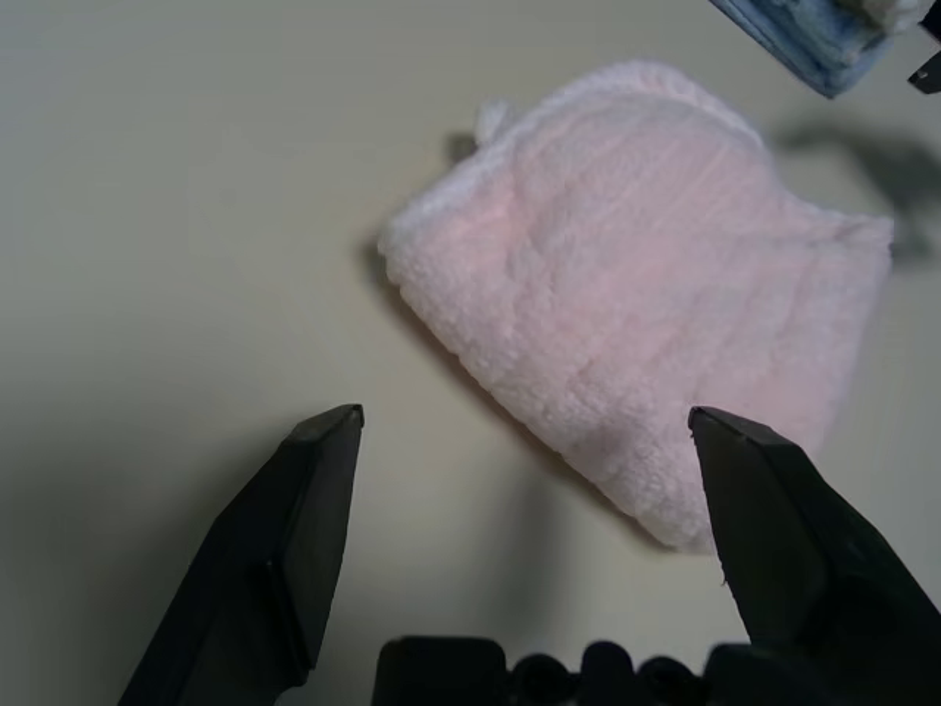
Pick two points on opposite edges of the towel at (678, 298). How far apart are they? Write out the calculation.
Actual size: about 15.3 cm
Edges: (480, 125), (828, 430)
Size in the image = sqrt((828 - 480)^2 + (430 - 125)^2) = 463 px
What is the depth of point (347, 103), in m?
0.210
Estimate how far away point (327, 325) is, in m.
0.166
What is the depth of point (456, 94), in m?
0.237
